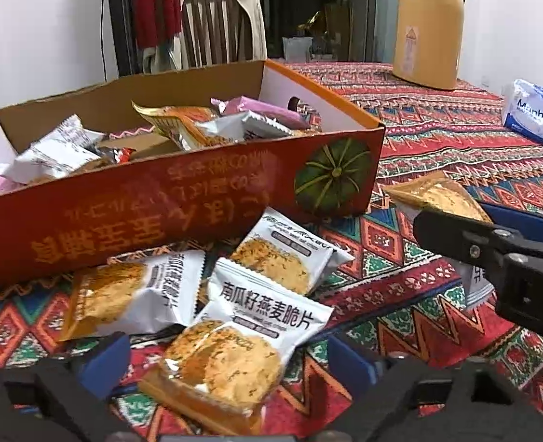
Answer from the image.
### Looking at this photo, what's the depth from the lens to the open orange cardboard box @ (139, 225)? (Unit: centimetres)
The camera is 20.4 centimetres from the open orange cardboard box @ (139, 225).

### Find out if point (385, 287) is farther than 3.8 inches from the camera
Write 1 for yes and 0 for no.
1

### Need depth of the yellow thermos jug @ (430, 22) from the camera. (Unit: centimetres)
It's 56.4 centimetres away.

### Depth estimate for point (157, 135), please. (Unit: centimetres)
37.7 centimetres.

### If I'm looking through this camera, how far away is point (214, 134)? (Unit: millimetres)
234 millimetres.

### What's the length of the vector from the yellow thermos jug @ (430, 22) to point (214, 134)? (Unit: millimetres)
The distance is about 577 millimetres.

